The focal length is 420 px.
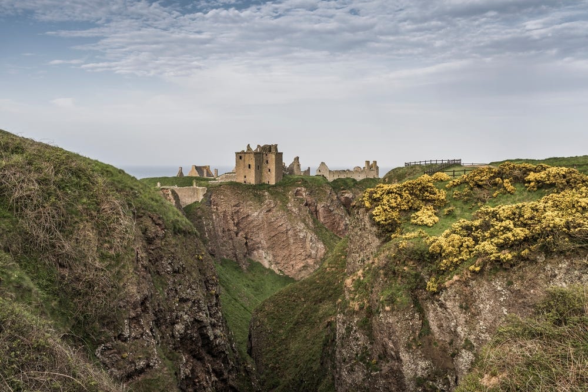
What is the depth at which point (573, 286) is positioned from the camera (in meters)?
17.7

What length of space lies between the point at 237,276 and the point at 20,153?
51968 mm

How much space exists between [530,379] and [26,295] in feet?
63.4

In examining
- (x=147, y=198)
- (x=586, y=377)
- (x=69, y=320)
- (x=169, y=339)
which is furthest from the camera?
(x=147, y=198)

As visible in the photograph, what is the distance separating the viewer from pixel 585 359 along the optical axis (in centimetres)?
1397

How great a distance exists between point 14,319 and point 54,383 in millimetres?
2697

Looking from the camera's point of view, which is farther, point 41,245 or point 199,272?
point 199,272

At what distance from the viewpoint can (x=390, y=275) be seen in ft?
86.2

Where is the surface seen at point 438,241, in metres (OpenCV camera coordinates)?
(8.40, 2.62, 24.70)

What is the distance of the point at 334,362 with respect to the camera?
29.8m

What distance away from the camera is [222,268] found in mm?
72750

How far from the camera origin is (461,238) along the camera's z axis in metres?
24.1

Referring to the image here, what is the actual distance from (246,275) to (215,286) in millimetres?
44424

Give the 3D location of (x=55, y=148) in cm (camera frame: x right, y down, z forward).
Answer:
(-1580, -318, 2814)

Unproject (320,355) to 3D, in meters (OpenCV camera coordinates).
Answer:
(2.21, 13.18, 35.06)

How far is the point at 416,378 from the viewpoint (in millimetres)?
22969

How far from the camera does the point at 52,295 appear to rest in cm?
1941

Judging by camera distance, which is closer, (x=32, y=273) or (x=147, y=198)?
(x=32, y=273)

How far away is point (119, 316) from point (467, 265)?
18.2m

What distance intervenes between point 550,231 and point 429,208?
9.65 meters

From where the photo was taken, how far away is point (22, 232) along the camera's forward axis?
67.7 feet

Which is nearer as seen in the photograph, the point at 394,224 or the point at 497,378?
the point at 497,378

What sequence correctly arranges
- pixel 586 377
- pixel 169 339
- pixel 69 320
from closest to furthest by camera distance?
pixel 586 377 → pixel 69 320 → pixel 169 339
